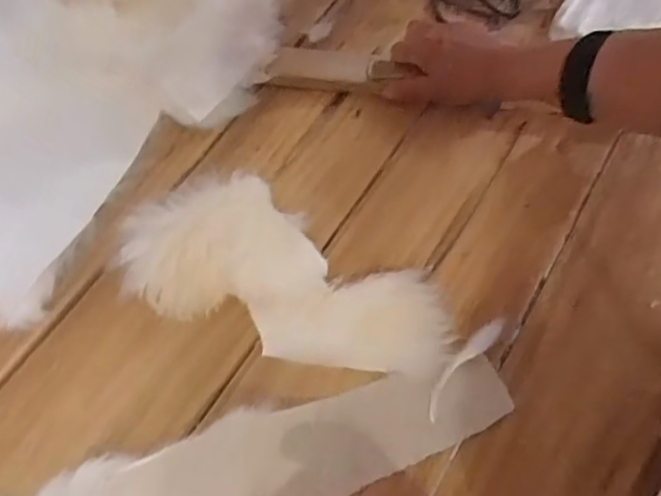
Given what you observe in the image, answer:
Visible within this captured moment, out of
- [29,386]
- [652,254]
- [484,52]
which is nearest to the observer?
[29,386]

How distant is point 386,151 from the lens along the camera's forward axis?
0.57m

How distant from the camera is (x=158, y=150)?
1.912 feet

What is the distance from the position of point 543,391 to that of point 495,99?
289 mm

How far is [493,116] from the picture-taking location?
0.57 meters

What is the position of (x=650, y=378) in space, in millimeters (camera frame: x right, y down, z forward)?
(251, 104, 438)

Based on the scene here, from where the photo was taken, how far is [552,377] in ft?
1.44

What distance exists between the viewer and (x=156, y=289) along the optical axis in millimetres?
475

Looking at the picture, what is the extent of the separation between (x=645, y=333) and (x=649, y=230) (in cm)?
10.8

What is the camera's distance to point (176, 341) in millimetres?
463

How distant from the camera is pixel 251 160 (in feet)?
1.86

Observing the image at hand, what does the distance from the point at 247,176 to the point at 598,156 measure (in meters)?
0.35

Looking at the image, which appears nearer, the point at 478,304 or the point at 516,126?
the point at 478,304

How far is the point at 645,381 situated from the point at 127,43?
1.839 feet

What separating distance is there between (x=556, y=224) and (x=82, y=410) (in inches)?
18.27

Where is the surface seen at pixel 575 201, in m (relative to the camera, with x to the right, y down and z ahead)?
(0.233, -0.043, 0.538)

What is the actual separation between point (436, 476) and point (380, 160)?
12.22 inches

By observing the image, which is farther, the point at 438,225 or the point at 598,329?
the point at 438,225

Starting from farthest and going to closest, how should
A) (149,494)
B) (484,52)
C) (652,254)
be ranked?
(484,52), (652,254), (149,494)

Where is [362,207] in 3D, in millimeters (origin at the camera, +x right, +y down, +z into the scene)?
(30, -39, 530)

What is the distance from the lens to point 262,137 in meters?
0.58

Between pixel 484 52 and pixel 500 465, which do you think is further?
pixel 484 52

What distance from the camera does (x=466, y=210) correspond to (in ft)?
1.75
